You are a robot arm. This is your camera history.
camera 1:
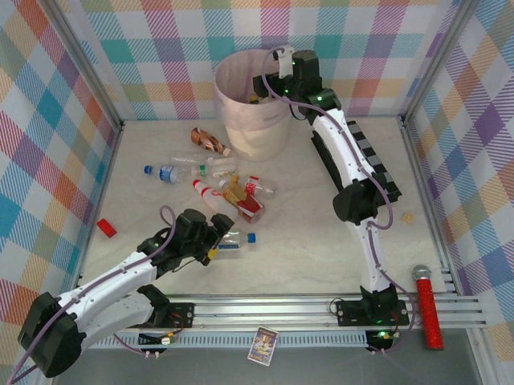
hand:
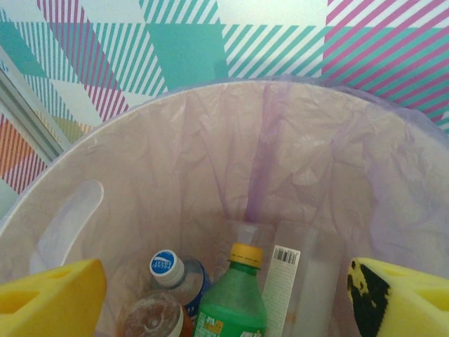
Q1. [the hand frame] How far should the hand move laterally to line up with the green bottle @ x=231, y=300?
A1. Close to 7 mm to the right.

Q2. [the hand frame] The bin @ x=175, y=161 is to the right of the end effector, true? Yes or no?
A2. no

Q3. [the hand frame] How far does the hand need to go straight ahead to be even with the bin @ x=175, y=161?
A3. 187 mm along the approach axis.

